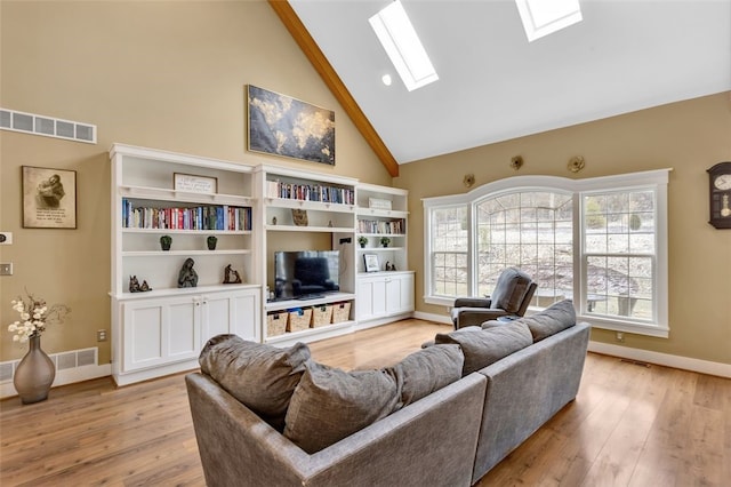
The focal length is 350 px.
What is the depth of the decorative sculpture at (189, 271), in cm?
391.2
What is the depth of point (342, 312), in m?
4.971
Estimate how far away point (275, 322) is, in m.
4.340
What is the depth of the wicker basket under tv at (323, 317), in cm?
475.0
